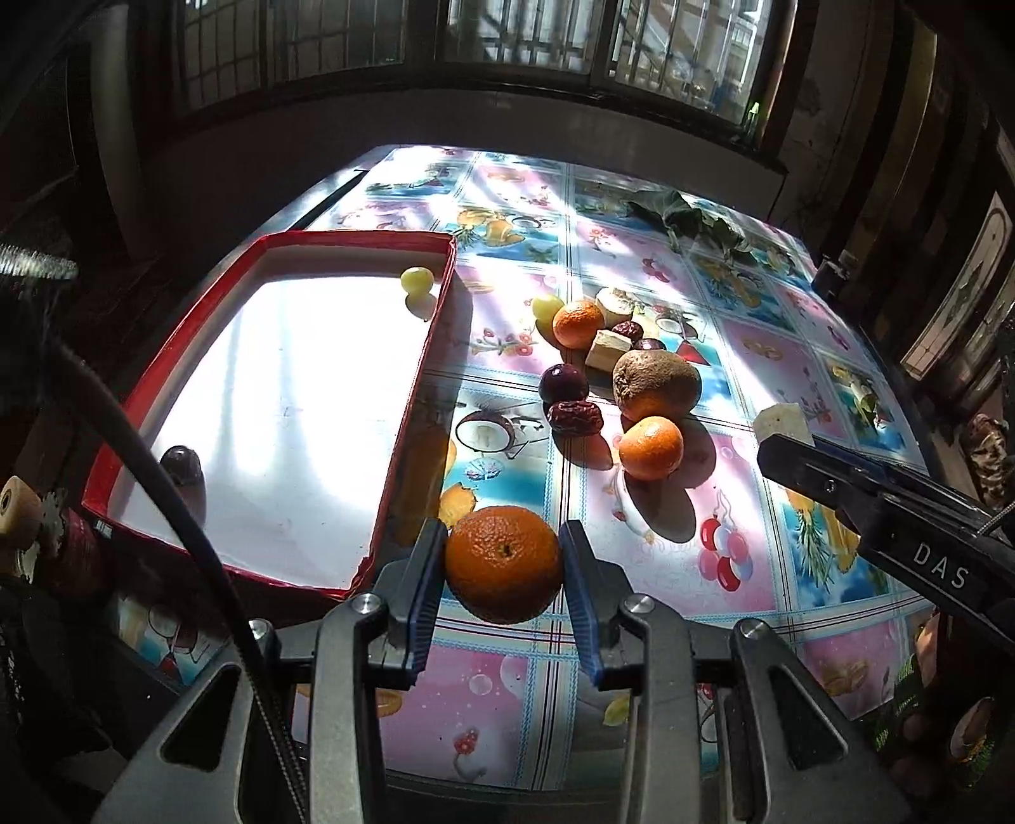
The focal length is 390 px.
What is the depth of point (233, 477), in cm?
18.4
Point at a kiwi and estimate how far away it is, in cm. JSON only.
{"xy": [653, 381], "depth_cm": 21.3}
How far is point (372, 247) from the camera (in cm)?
31.5
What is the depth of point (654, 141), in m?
0.999
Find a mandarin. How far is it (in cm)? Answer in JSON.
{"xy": [502, 556], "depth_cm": 10.0}
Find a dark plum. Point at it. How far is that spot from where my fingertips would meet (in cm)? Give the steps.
Where the fingertips would meet: at (502, 530), depth: about 13.1 cm
Dark plum: at (562, 381), depth: about 22.9 cm
Forward = object depth - fingertip depth = 22.9 - 13.1 = 9.8 cm
Right of the fingertips: about 3.5 cm
Down from the fingertips: about -6.3 cm
Straight-line distance = sqrt(forward^2 + right^2 + down^2) = sqrt(9.8^2 + 3.5^2 + (-6.3)^2) = 12.2 cm
